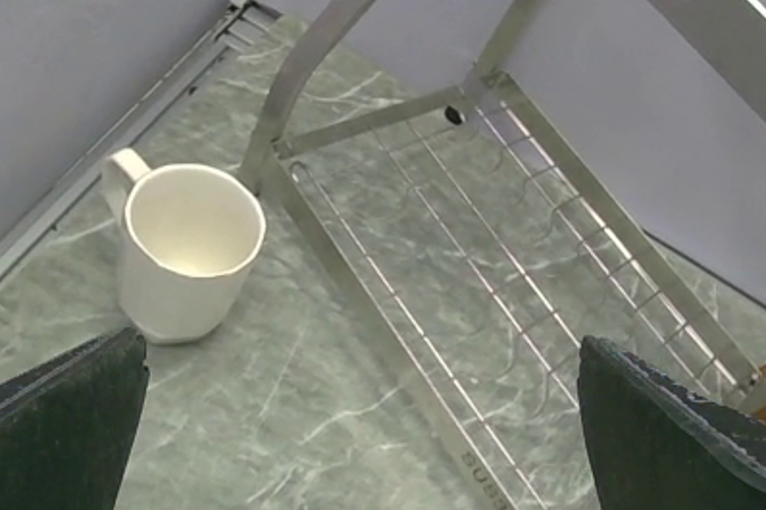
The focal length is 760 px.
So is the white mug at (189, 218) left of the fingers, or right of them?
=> left
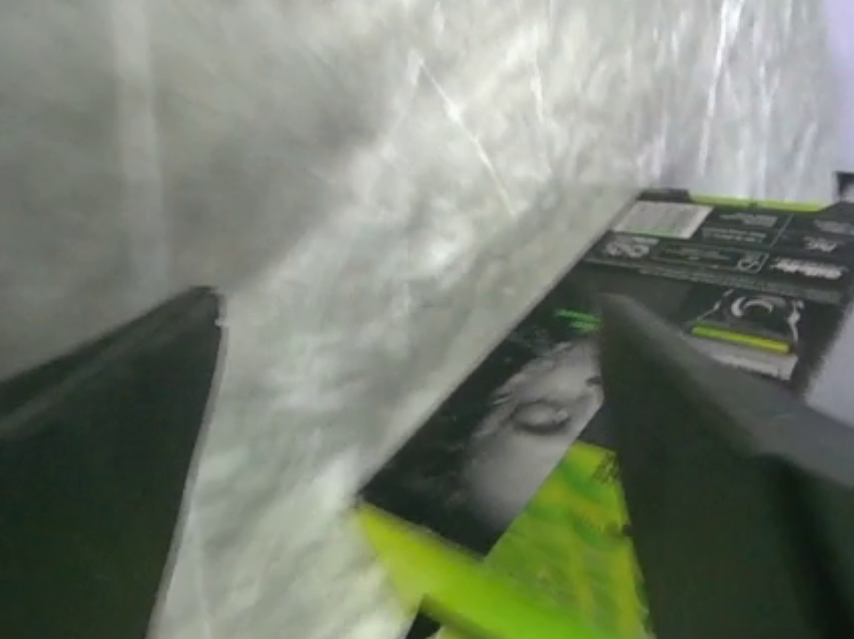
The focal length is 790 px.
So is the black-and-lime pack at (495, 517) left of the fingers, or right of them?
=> right
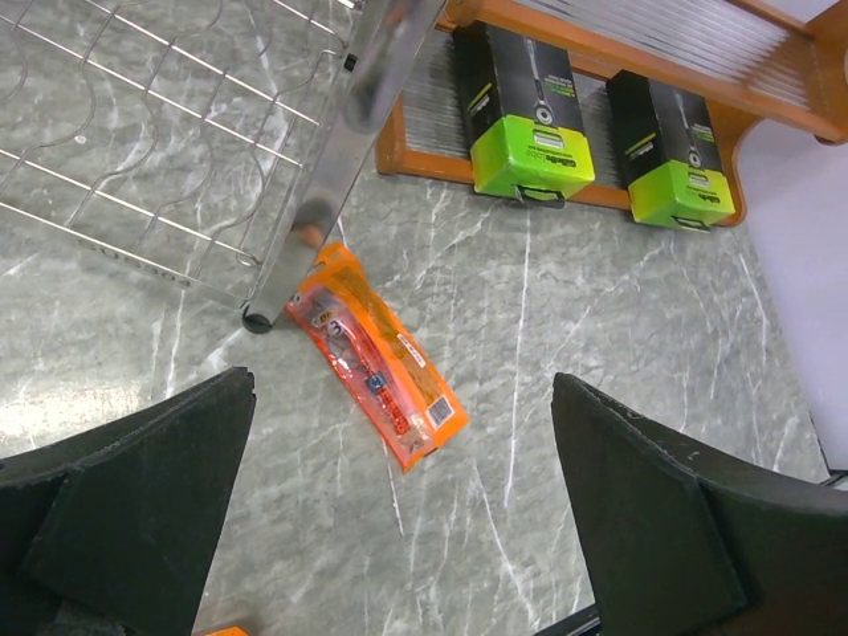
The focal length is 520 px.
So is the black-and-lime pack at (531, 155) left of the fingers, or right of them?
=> right
